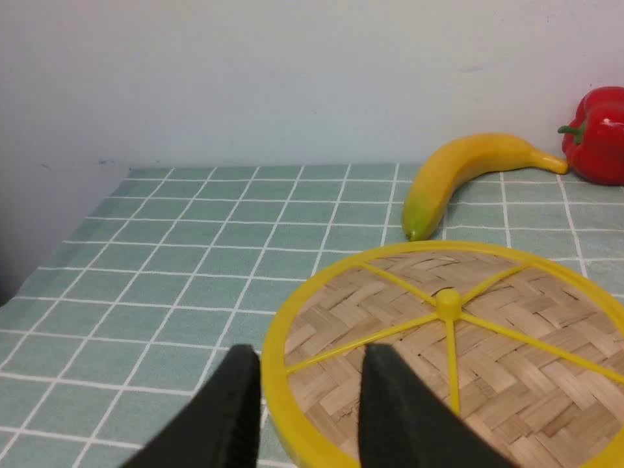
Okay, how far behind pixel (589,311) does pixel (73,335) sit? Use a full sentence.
Depth-wise, pixel (73,335) exceeds pixel (589,311) by 6.0 centimeters.

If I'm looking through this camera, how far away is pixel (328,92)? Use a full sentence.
Along the camera's viewing axis, pixel (328,92) is 55.9 centimeters out.

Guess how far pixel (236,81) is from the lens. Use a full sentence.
Pixel (236,81) sits 56.8 centimeters from the camera.

